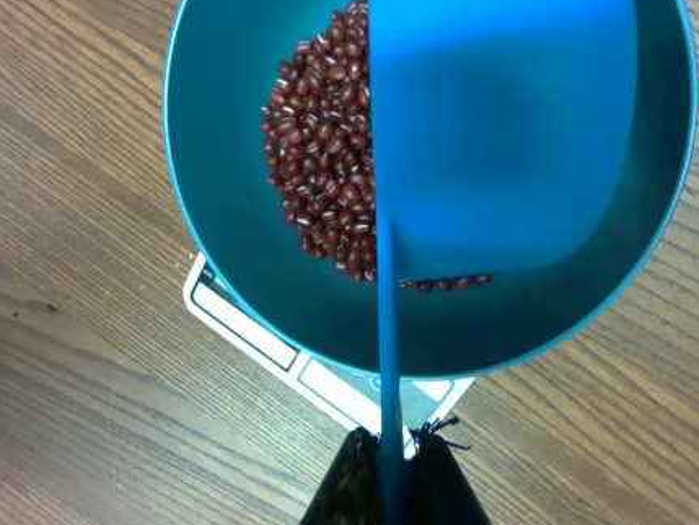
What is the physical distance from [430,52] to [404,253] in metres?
0.052

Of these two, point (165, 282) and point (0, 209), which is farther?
point (0, 209)

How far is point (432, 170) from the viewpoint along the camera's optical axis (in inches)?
5.46

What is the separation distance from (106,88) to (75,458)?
0.761 feet

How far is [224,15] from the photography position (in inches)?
7.49

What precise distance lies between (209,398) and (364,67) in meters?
0.212

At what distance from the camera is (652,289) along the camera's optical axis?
0.238 m

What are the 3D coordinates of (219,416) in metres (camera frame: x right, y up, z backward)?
(-0.076, -0.091, -0.322)

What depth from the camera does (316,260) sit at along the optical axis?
225 mm

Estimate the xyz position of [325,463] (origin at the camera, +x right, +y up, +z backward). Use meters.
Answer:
(-0.013, -0.116, -0.306)

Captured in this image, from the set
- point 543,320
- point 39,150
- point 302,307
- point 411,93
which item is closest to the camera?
point 411,93

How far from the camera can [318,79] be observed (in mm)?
210

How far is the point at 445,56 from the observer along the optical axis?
135 mm

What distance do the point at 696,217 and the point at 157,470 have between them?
1.105 ft

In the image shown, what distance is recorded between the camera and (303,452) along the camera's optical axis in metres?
0.309

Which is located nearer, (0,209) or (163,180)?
(163,180)

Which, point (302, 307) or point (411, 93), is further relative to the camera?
point (302, 307)

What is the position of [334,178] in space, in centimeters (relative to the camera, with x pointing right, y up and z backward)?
(-0.5, 3.4, -21.9)

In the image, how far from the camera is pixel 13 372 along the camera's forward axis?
0.363m

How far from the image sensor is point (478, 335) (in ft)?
0.604

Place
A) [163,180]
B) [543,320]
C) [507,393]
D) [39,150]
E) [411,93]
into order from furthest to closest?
[39,150] → [163,180] → [507,393] → [543,320] → [411,93]

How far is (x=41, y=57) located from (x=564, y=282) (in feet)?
1.016

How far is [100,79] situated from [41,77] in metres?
0.038
